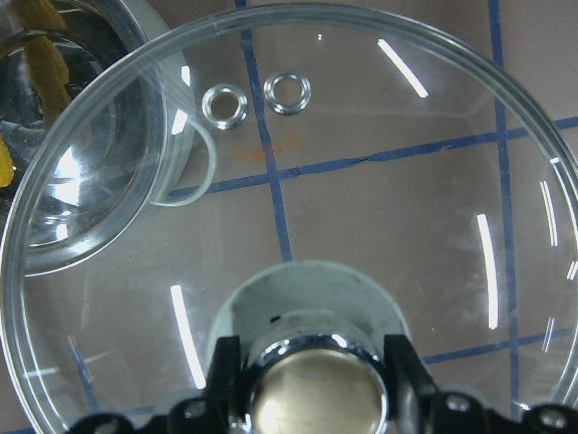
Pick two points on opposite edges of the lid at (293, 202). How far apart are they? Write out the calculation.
Physical span ≈ 12.5 cm
Edge pixels: (287, 5), (299, 365)
Apparent span = √((299 - 287)² + (365 - 5)²) = 360 px
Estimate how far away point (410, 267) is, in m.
0.496
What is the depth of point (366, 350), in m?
0.136
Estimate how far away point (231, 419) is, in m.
0.125
